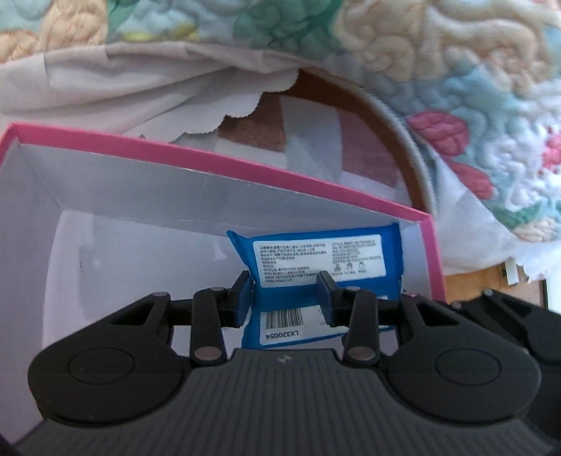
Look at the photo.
> Please verify whether the lens is less than 20 cm from the spot at 297,66. Answer in JSON.
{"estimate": true}
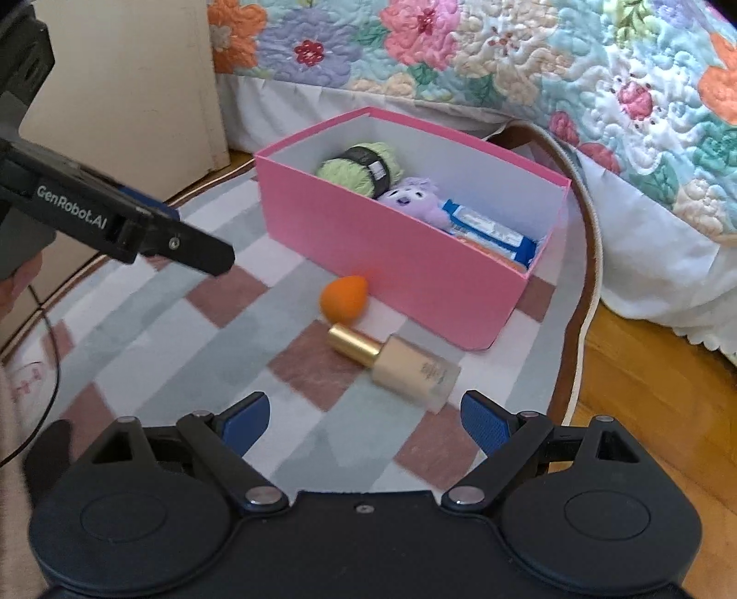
> Please verify whether the lens is less than 20 cm from the spot at 155,275. Answer in JSON.
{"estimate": false}
